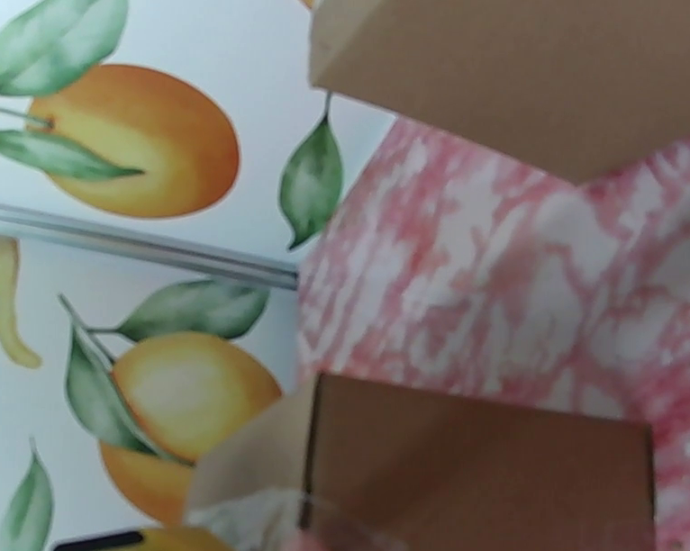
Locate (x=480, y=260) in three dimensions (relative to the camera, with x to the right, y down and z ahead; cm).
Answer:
(9.6, -1.1, 41.9)

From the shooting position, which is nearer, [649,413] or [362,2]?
[362,2]

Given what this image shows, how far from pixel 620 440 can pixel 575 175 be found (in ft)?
0.484

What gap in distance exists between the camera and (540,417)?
0.715 ft

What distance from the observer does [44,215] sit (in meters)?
0.797

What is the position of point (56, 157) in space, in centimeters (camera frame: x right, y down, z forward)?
(-36.9, -15.8, 69.9)

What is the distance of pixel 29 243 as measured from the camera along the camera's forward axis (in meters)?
0.794

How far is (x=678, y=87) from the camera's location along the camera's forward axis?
21.1 cm

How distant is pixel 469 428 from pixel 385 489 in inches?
1.60

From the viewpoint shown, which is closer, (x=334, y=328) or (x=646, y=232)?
(x=646, y=232)

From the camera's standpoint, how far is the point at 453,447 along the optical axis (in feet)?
0.653

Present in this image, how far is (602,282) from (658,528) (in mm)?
132

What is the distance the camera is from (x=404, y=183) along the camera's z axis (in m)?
0.573

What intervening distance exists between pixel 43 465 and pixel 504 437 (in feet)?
2.140

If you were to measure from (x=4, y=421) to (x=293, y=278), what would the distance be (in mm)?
478

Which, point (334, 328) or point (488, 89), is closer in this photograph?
point (488, 89)

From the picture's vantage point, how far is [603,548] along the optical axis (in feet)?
0.675

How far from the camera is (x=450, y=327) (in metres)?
0.437

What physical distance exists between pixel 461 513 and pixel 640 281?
0.155 meters

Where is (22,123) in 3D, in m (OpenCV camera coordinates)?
(-0.395, -0.194, 0.644)

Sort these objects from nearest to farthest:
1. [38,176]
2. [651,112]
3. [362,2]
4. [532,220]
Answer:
[362,2] → [651,112] → [532,220] → [38,176]

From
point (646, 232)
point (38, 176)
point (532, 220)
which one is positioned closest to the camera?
point (646, 232)

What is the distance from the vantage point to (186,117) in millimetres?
661
